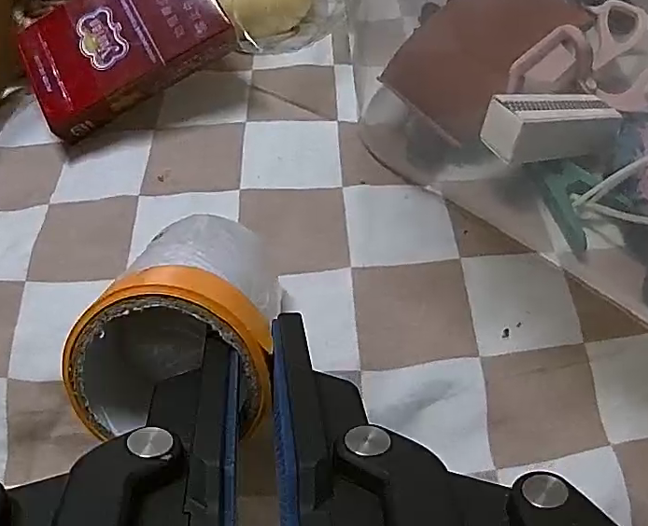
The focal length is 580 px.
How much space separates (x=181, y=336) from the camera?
12.3cm

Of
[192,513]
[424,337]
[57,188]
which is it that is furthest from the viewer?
[57,188]

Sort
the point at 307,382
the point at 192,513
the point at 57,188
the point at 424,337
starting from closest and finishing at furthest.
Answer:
the point at 192,513 < the point at 307,382 < the point at 424,337 < the point at 57,188

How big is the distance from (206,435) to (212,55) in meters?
0.181

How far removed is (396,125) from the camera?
8.58 inches

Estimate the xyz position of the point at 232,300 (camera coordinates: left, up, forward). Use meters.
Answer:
(0.018, -0.008, 0.111)

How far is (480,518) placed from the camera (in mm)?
76

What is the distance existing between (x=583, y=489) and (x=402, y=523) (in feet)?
0.383

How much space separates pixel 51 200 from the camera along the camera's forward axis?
213mm

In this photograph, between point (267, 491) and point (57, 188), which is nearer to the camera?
point (267, 491)

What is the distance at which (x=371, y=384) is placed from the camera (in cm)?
17.7

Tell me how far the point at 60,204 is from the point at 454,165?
15.5 centimetres

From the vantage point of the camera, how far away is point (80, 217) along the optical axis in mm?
209

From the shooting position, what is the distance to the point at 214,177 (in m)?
0.221

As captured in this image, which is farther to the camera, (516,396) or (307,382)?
(516,396)

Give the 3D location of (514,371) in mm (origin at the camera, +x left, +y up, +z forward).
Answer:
(-62, -36, 179)

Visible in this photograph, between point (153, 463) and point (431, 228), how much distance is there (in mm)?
153

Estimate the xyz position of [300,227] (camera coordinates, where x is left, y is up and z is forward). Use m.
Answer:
(0.009, 0.013, 0.209)

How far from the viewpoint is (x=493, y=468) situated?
6.37 inches

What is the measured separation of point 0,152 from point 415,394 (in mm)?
202

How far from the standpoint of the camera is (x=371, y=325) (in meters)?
0.188

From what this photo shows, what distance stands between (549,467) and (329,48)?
210 millimetres

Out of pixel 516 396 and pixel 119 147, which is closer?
pixel 516 396
